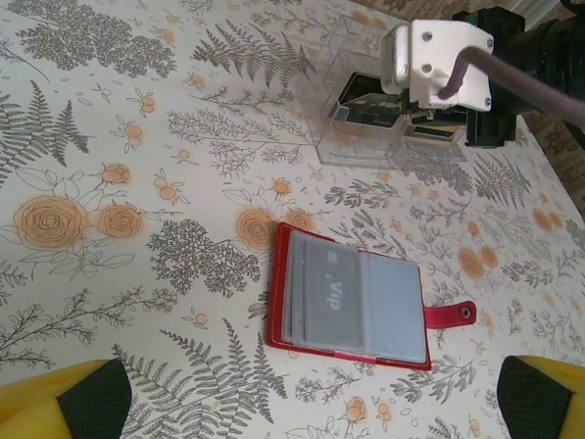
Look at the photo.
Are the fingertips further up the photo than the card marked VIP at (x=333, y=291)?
no

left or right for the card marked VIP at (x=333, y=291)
right

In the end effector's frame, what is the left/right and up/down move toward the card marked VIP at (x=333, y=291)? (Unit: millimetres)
right 21 millimeters / down 108 millimeters

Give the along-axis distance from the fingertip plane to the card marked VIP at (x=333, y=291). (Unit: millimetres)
~196 millimeters

